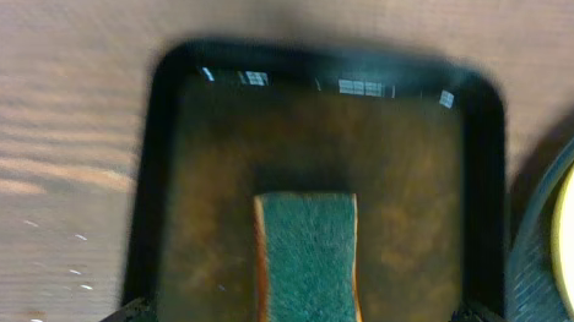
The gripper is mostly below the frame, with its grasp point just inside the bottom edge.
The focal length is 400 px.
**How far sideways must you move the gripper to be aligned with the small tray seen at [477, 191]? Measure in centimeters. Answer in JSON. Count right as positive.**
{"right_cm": 9.8}

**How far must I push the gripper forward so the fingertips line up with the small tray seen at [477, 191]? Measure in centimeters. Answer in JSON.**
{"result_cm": 13.0}

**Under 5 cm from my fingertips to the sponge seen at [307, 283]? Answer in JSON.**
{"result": false}

